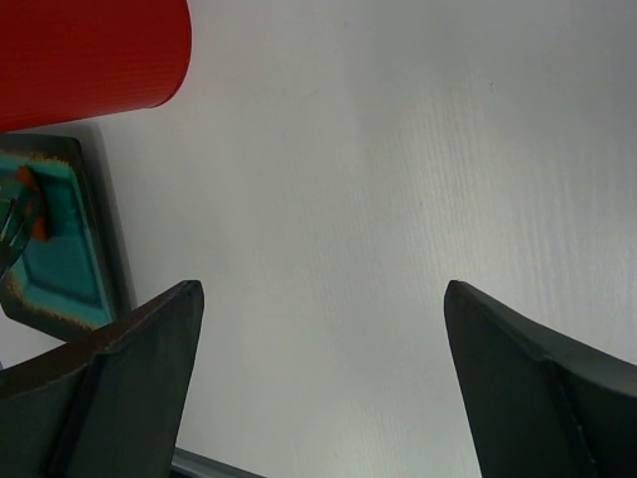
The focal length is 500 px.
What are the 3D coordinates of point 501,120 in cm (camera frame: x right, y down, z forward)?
(8.3, -5.4, 22.2)

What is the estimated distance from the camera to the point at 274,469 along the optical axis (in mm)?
411

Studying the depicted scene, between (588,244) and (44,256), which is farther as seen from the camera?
(44,256)

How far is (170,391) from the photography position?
0.394 ft

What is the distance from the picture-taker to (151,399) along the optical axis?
0.354 ft

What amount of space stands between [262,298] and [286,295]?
2.3cm

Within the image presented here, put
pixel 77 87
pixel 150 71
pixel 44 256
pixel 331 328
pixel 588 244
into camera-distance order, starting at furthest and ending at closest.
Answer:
pixel 44 256, pixel 331 328, pixel 150 71, pixel 77 87, pixel 588 244

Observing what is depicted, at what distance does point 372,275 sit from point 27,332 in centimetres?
48.5

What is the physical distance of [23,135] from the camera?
1.321ft

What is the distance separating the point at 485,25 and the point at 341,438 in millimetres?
281

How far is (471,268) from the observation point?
0.835 ft

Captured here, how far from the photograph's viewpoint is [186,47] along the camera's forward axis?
0.302m

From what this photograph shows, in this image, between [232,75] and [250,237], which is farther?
[250,237]

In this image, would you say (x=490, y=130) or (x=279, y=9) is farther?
(x=279, y=9)

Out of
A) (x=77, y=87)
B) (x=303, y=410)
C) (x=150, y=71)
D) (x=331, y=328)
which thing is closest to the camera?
(x=77, y=87)

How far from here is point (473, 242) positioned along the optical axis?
24.9 centimetres

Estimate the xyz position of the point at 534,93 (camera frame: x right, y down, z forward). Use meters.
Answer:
(0.094, -0.063, 0.211)

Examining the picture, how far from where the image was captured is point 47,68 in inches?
9.37

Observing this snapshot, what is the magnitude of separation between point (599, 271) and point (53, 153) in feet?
1.274

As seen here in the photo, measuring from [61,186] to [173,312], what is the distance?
0.347 meters

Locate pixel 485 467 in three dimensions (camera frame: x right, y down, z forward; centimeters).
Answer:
(3.9, 5.3, 11.4)

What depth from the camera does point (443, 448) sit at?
306 millimetres

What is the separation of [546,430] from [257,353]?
1.002 feet
